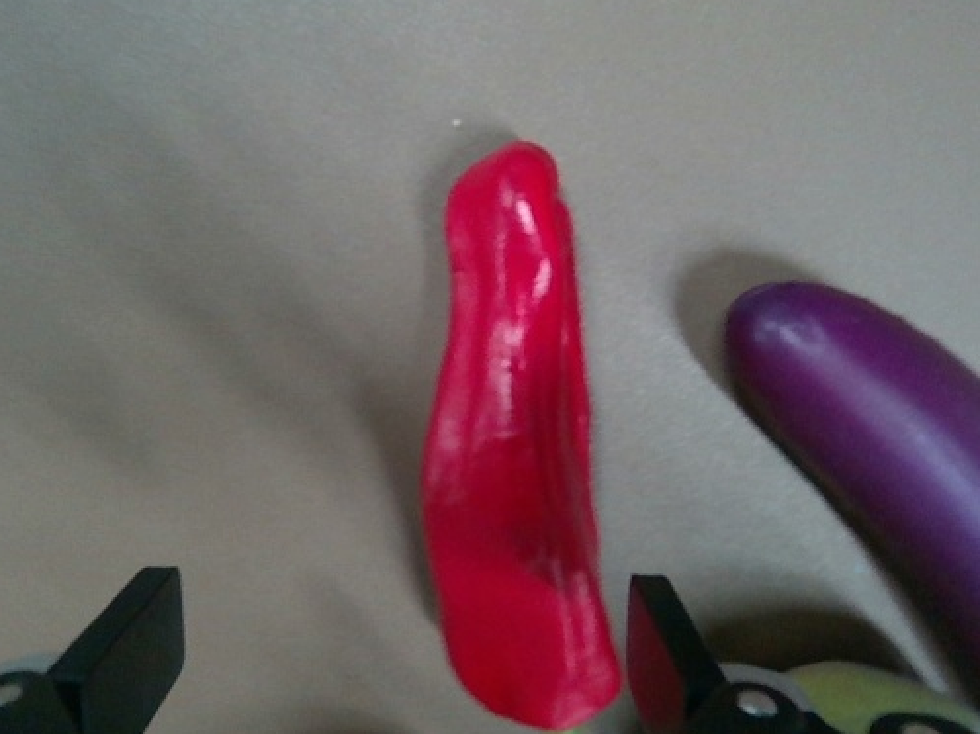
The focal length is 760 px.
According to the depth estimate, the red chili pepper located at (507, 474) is 16 cm from the camera.
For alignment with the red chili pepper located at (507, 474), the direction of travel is right.
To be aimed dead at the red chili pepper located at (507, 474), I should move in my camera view up.
